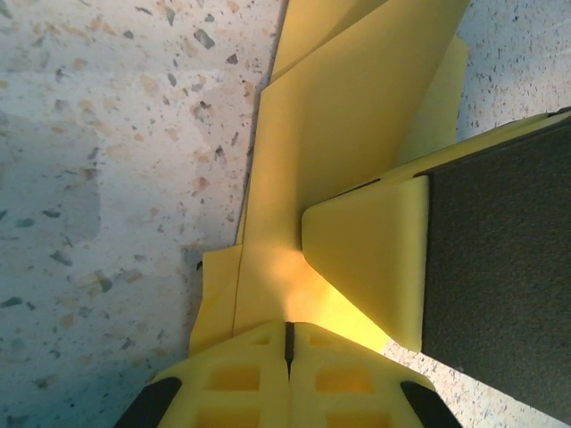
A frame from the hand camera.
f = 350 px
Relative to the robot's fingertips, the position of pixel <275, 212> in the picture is higher.
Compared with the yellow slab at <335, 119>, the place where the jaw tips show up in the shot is lower.
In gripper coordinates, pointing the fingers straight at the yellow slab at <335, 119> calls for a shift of 1.3 centimetres right and 5.1 centimetres up.
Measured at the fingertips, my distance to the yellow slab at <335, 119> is 6.3 centimetres.
